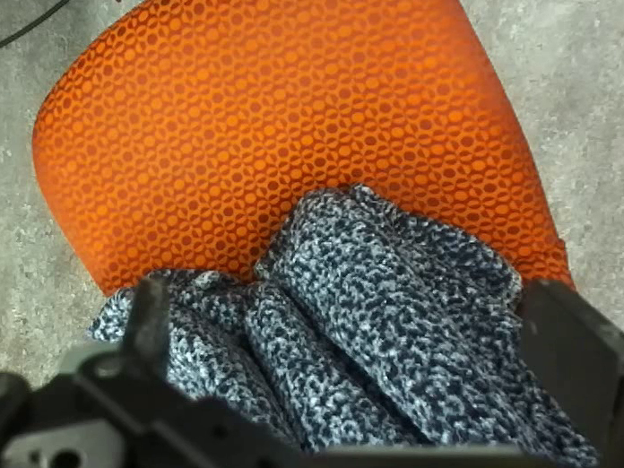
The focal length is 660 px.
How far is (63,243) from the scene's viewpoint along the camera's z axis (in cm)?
134.1

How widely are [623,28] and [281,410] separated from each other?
0.930 m

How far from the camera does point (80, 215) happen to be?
0.752 meters

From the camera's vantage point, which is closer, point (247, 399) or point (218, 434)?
point (218, 434)

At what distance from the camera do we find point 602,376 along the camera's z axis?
0.137m

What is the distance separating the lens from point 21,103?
1.224m

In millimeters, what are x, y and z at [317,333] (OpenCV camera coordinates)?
(4, 92, 615)

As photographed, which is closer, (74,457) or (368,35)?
(74,457)

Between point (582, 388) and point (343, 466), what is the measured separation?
0.223ft

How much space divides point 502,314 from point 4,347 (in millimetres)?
1246

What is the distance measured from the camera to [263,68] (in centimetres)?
70.2

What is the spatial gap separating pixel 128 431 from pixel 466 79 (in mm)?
654

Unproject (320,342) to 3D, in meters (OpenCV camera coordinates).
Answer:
(0.006, 0.097, 0.601)

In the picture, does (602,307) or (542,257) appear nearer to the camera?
(542,257)

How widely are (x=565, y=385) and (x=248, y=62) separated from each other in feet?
1.981

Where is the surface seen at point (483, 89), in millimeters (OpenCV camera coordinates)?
(172, -149, 702)

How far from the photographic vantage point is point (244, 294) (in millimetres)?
711

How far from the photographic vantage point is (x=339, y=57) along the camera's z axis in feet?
2.280

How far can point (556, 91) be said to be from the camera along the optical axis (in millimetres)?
1194

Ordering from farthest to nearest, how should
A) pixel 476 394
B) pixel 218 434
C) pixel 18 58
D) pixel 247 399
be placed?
pixel 18 58
pixel 247 399
pixel 476 394
pixel 218 434

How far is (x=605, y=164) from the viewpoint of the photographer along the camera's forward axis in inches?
49.05

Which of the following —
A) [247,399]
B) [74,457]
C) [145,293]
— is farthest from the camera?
[247,399]

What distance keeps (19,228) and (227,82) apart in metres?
0.829
